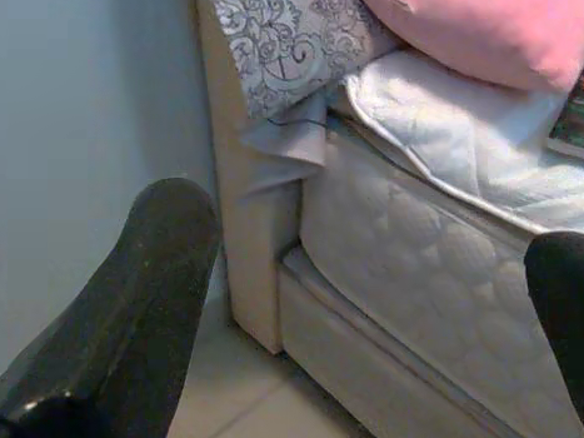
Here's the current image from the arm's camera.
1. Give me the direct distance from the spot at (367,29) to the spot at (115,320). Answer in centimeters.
57.8
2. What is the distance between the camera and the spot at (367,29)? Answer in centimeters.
58.2
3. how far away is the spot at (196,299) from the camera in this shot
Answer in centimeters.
9.0
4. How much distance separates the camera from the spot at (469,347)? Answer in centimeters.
57.4
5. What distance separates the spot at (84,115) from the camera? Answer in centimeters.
65.0
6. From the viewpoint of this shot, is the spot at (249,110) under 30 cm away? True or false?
false
